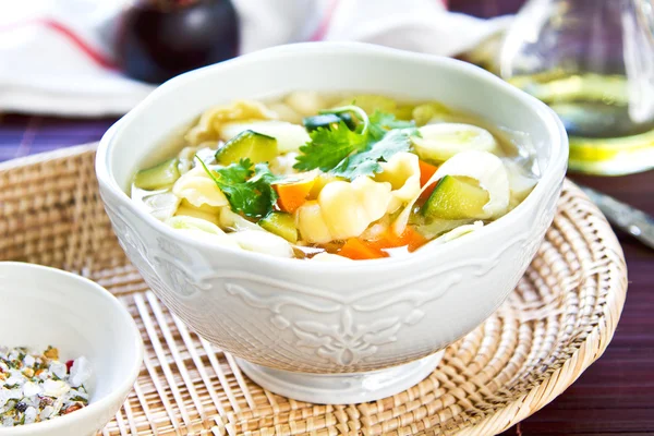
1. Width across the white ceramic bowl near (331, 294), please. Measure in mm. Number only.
128
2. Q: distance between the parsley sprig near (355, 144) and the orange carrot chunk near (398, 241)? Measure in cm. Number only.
5.0
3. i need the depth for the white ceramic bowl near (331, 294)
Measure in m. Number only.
0.394
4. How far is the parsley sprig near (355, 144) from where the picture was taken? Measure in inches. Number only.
18.6
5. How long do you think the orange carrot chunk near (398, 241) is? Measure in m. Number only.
0.019
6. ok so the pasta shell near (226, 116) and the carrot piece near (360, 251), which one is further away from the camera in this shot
pasta shell
